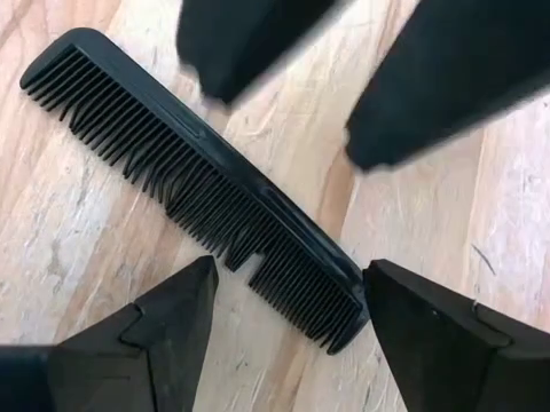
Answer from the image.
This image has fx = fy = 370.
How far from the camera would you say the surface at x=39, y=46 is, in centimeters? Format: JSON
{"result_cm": 10.3}
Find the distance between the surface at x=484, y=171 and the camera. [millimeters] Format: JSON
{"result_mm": 143}
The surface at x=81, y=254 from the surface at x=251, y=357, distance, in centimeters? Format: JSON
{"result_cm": 5.5}
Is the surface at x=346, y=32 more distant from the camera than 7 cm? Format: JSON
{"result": true}
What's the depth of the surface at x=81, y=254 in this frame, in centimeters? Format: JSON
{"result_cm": 9.6}
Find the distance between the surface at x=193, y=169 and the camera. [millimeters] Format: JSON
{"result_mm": 110}
